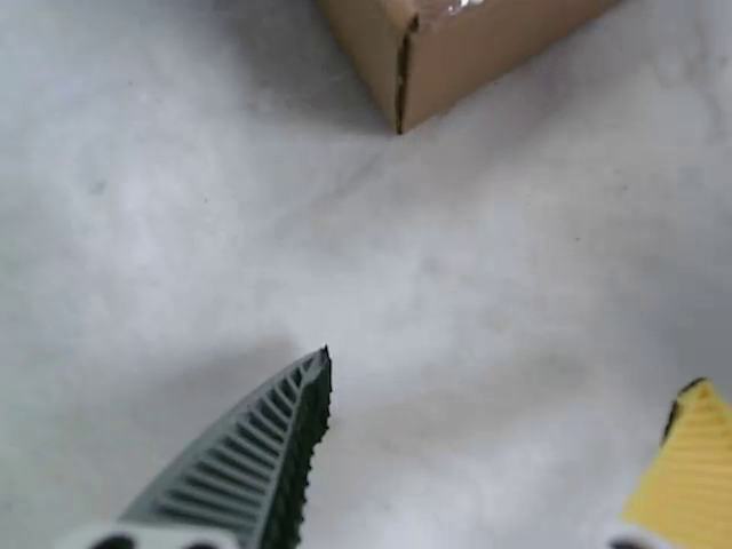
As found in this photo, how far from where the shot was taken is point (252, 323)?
0.150 meters

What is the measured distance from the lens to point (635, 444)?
0.148 meters

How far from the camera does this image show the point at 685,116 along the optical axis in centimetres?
15.5

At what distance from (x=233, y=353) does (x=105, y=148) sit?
0.240 ft

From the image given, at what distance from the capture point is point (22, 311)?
151 millimetres

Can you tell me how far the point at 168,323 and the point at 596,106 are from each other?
5.59 inches

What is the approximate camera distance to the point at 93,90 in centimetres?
15.8

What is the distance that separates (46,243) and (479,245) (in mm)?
128

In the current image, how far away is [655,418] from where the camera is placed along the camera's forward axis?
5.84 inches

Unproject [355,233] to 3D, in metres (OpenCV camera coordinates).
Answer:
(-0.004, -0.012, 0.152)

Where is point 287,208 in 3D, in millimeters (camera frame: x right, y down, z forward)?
(-24, -20, 153)

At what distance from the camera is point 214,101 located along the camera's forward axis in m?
0.157

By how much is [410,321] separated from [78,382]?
9.7cm

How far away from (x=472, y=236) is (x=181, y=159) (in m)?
0.090

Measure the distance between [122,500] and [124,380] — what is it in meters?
0.033

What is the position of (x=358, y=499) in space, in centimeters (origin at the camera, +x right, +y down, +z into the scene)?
(-0.3, 6.4, 14.7)

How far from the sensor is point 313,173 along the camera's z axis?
0.506 feet

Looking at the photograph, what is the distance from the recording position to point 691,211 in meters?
0.152
